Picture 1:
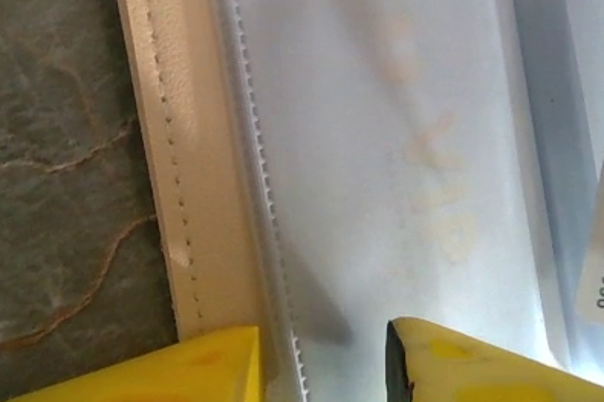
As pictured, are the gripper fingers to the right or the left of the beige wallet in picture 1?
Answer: Right.
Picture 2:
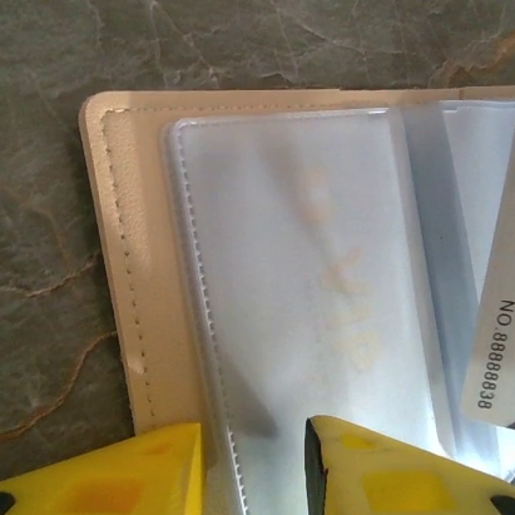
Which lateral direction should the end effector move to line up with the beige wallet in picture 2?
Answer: Left.
